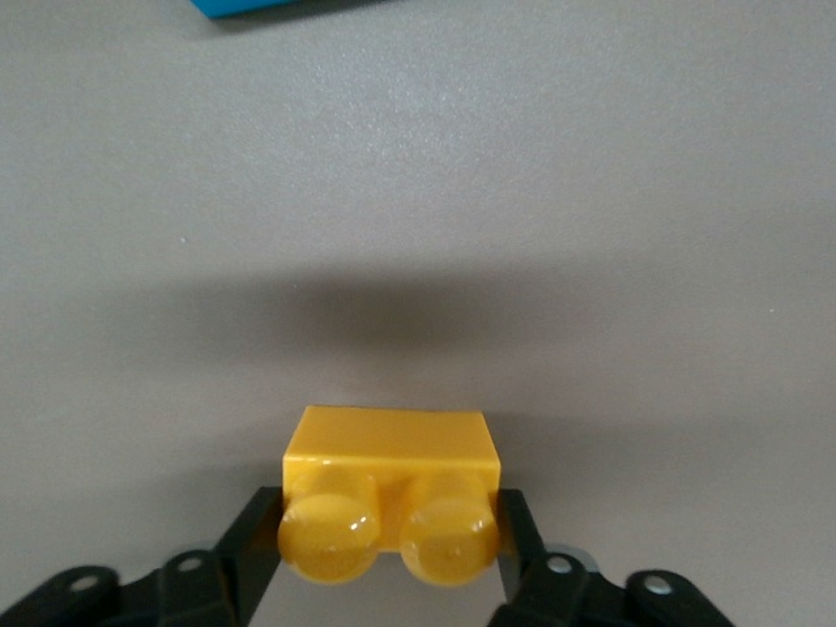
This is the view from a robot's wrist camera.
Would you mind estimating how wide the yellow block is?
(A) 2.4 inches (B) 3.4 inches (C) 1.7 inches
A
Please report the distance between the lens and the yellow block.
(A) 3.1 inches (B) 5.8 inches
B
